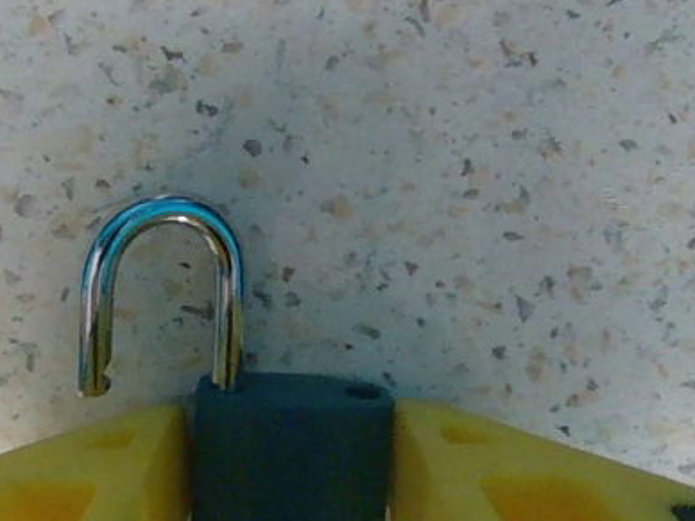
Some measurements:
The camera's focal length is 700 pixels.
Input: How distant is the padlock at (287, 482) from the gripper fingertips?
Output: About 1.0 cm
